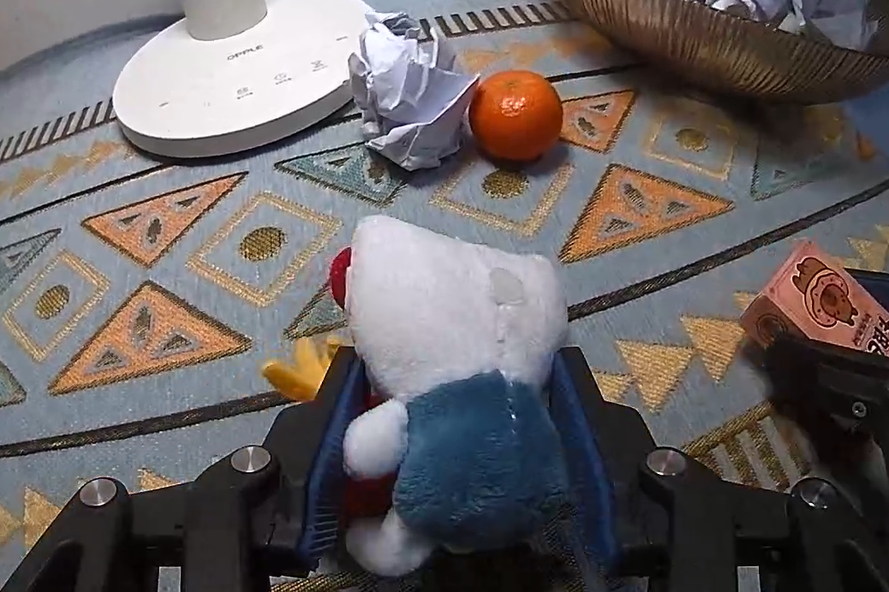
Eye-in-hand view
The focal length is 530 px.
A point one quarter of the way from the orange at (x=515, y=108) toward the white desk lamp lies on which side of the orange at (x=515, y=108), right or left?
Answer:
left
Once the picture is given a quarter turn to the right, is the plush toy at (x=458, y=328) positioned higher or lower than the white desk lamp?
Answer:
lower
